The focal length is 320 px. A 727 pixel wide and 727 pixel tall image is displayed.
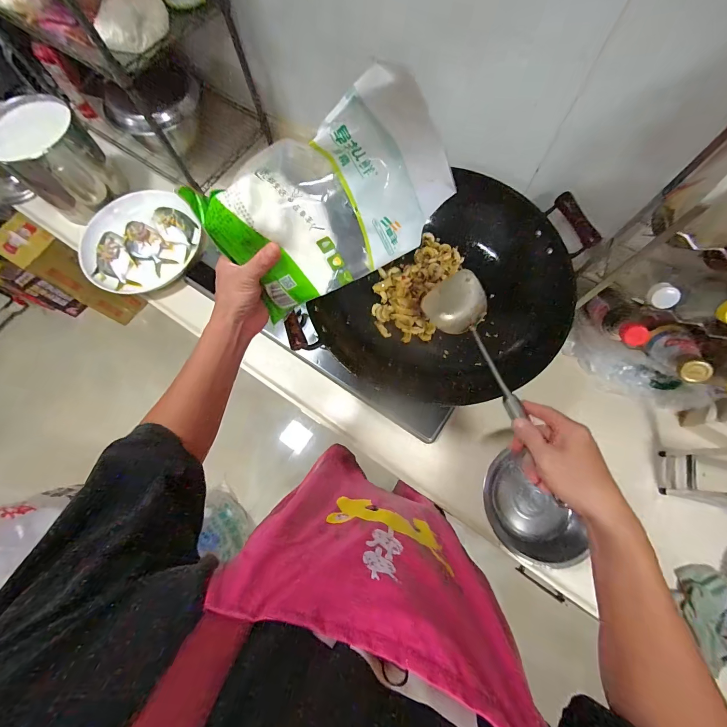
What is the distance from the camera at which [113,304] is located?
154.9 cm

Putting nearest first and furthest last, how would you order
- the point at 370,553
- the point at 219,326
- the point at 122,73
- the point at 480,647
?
the point at 480,647
the point at 370,553
the point at 219,326
the point at 122,73

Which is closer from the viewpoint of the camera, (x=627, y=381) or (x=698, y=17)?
(x=698, y=17)

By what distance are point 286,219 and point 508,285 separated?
1.530 ft

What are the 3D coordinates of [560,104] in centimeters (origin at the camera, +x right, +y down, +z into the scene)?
(32.5, -42.8, 53.5)

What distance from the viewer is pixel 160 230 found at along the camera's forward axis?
81.1 cm

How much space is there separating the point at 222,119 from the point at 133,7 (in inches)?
9.82

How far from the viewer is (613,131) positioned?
0.527m

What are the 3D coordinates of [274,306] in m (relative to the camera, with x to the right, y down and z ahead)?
(-0.125, -0.080, 0.454)

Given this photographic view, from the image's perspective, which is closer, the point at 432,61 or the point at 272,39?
the point at 432,61

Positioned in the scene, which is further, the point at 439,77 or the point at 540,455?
the point at 439,77

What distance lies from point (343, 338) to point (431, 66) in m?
0.517

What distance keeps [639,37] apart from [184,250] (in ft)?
3.074

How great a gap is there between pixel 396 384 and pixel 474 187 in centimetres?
43.5

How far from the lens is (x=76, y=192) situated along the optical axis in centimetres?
79.9

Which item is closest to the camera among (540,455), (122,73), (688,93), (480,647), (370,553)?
(480,647)

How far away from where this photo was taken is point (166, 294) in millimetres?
798

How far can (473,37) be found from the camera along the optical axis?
21.31 inches

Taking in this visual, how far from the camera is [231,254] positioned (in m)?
0.387

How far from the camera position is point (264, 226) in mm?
362

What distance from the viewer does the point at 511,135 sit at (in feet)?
1.946

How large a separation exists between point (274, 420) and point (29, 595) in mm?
923

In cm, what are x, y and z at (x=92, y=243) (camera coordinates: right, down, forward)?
(-66.3, -29.4, 79.3)
